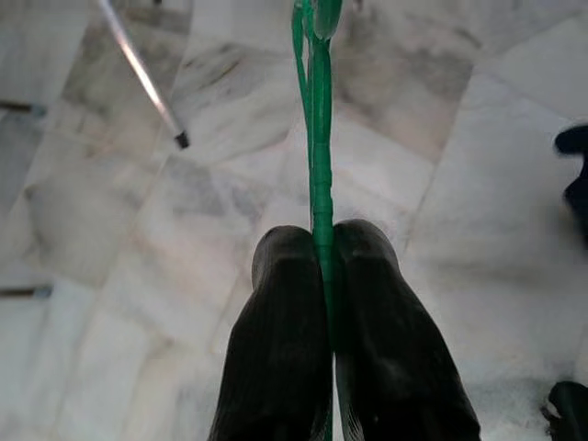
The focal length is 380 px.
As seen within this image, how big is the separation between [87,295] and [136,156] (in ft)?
1.054

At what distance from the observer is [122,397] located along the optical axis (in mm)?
725

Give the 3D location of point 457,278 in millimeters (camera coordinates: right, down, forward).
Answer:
(290, 107, 674)

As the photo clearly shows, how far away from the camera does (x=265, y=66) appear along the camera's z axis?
843 mm

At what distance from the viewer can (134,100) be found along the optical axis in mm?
875

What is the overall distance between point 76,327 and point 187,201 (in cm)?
35.4

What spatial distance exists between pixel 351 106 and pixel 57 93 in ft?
2.378

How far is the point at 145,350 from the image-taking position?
28.87 inches

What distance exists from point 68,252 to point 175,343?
0.335 m

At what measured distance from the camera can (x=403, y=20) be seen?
0.827 m

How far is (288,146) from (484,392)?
579mm

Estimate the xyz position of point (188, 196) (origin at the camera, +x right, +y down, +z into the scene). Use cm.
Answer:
(-23.5, -5.1, 80.0)

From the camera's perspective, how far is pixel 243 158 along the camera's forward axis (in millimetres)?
797

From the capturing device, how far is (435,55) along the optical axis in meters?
0.798

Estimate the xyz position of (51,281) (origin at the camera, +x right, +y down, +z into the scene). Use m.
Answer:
(-0.544, 0.136, 0.815)

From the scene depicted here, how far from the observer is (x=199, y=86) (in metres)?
0.856

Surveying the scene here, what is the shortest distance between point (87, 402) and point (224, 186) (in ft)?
1.691

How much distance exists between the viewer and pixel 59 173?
2.841ft
